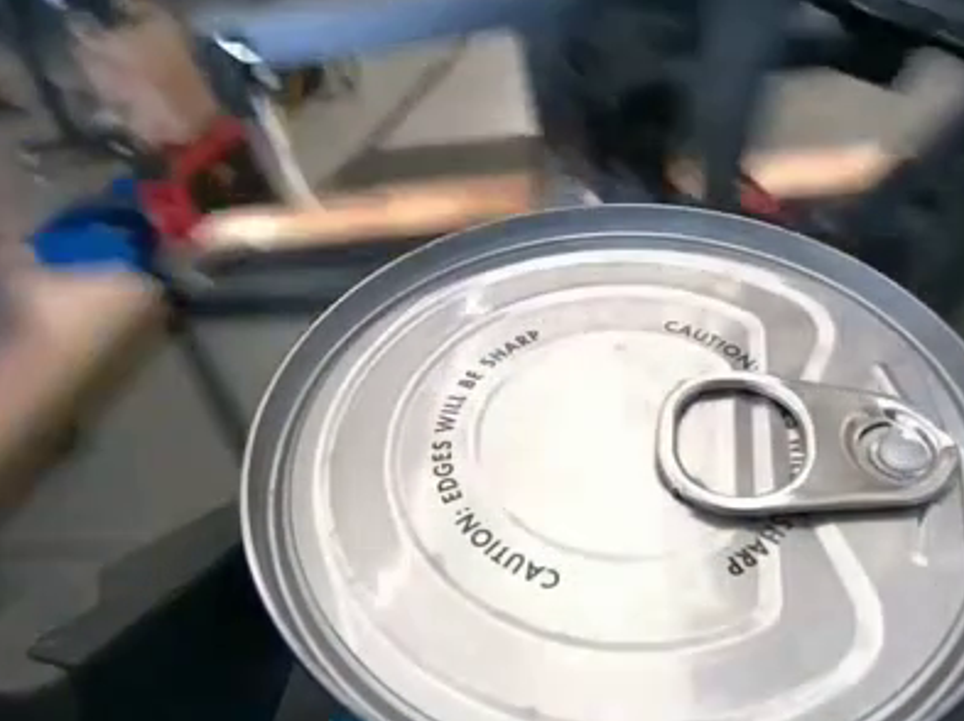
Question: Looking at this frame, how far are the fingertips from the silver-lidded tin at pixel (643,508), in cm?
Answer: approx. 2.5 centimeters

